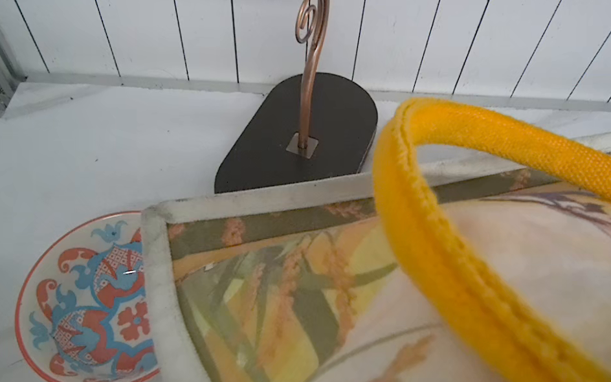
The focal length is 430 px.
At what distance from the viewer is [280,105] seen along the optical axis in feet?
1.475

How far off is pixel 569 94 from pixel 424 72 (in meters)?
0.192

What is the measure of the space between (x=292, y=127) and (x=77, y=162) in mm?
203

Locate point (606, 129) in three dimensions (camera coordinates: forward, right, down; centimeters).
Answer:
(48.7, 34.6, -6.6)

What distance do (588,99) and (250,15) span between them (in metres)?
0.426

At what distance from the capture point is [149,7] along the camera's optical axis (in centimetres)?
44.6

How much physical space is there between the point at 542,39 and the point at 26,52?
0.557m

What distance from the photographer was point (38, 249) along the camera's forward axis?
0.358m

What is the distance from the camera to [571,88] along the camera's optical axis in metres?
0.527

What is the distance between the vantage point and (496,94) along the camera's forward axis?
53.1cm

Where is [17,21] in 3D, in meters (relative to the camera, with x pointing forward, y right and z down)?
(0.455, -0.286, -0.157)

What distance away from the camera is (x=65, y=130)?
0.437m

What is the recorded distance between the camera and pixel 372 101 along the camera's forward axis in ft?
1.509

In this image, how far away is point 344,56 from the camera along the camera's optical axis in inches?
19.27

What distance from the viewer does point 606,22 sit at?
1.524ft

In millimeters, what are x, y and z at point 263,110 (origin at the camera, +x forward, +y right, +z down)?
(447, -40, -75)

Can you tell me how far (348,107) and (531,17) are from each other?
0.704 ft

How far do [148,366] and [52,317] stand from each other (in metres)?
0.069
